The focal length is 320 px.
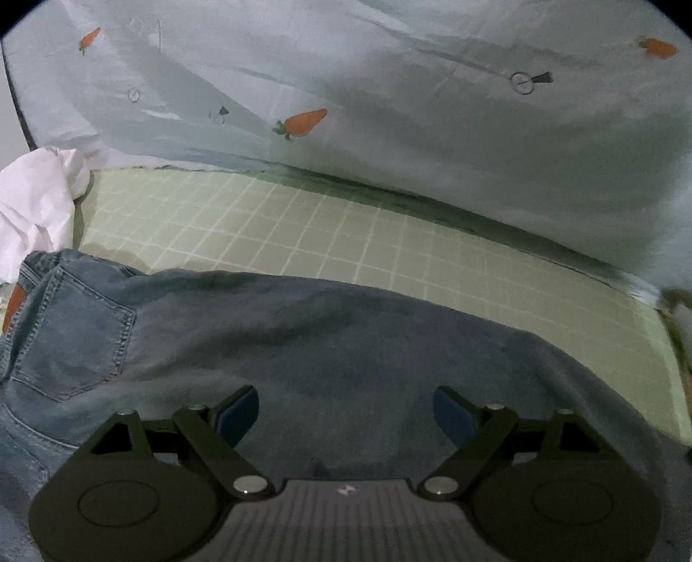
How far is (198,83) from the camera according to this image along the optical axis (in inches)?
12.29

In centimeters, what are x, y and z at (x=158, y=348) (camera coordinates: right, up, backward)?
(-17.2, -3.2, -25.5)

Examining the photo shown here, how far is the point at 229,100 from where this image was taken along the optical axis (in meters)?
0.330

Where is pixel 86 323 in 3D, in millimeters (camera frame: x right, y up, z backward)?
(-266, -11, -246)

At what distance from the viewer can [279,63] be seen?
27.9 centimetres

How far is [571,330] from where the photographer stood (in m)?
0.330

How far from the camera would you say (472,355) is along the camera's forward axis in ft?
0.960

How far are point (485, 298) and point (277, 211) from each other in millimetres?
279

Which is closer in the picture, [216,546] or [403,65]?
[216,546]

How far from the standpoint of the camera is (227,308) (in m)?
0.287

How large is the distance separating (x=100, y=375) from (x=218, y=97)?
364mm

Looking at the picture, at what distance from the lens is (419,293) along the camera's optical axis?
33.7 cm

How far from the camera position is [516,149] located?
294mm

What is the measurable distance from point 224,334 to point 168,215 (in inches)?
9.12

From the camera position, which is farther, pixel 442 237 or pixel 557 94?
pixel 442 237

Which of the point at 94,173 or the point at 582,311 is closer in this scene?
the point at 582,311

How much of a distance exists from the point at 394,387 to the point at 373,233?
0.659 feet
